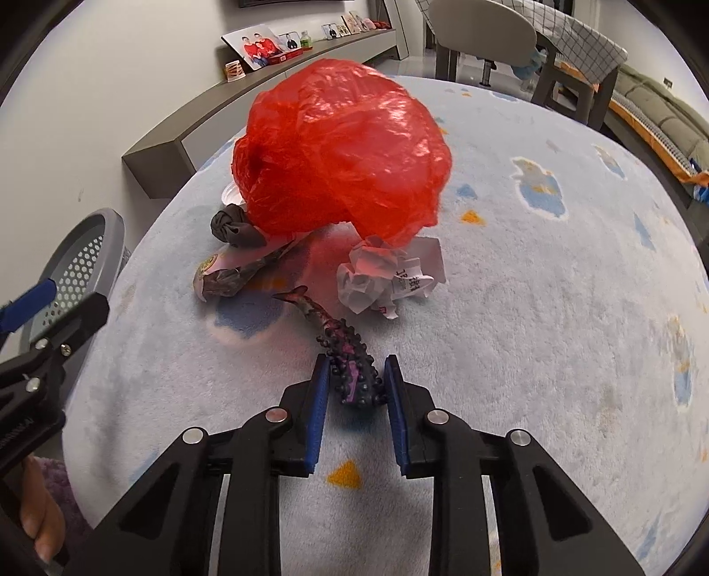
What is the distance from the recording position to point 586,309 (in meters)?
0.130

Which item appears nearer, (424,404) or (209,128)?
(424,404)

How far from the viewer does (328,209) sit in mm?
125

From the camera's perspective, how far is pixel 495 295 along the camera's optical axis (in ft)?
0.462

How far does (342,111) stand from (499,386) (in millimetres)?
136

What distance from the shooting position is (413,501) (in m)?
0.096

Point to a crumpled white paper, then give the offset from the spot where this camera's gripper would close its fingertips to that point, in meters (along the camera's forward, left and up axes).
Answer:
(388,275), offset (-0.010, -0.013, 0.049)

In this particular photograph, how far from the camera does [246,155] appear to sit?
12.4 centimetres

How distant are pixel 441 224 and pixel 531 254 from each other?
0.065 meters

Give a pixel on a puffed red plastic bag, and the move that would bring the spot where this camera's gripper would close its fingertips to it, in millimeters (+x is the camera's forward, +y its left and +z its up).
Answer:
(341, 151), offset (-53, 6, 84)

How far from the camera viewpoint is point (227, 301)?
6.00 inches

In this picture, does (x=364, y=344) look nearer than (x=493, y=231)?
Yes

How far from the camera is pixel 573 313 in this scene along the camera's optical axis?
130mm

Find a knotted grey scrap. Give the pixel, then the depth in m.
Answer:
[235,228], 0.131 m

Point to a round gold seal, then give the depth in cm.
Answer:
[208,263], 13.8 cm

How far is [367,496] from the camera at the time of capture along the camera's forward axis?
99mm

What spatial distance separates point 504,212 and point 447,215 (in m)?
0.047

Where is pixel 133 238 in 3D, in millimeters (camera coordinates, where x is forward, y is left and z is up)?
(661, 741, 215)

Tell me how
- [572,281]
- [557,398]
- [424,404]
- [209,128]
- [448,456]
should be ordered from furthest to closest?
1. [209,128]
2. [572,281]
3. [557,398]
4. [424,404]
5. [448,456]

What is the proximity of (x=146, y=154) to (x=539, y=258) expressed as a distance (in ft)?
2.833

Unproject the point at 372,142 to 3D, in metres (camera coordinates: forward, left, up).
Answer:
(0.073, -0.005, 0.049)

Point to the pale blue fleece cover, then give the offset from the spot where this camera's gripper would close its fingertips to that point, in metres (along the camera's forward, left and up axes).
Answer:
(554, 355), offset (-0.009, -0.109, 0.007)
